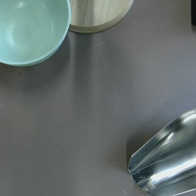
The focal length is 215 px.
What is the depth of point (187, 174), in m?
0.294
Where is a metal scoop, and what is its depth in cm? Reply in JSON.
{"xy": [177, 153], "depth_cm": 29.3}
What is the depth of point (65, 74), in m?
0.332
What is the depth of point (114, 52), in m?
0.331
